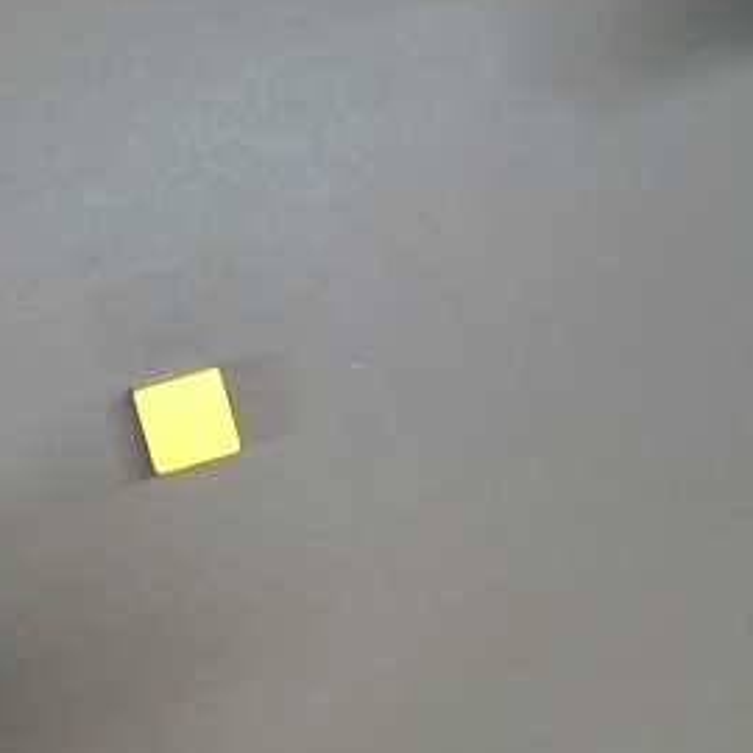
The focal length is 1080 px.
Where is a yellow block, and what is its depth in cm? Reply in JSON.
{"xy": [188, 414], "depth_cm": 61.2}
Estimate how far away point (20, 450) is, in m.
0.641
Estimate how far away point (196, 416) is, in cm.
61.2
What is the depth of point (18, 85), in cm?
61.6
